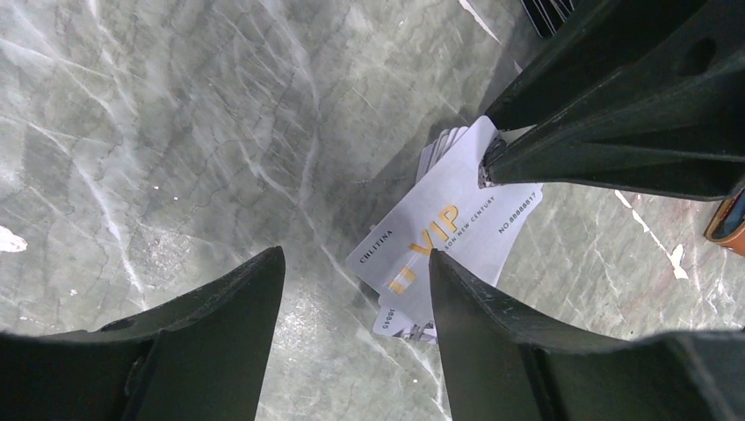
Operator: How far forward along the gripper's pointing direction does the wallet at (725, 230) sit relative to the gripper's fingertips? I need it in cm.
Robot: Approximately 7.0 cm.
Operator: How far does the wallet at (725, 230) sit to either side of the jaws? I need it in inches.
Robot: Probably 9.4 in to the right.
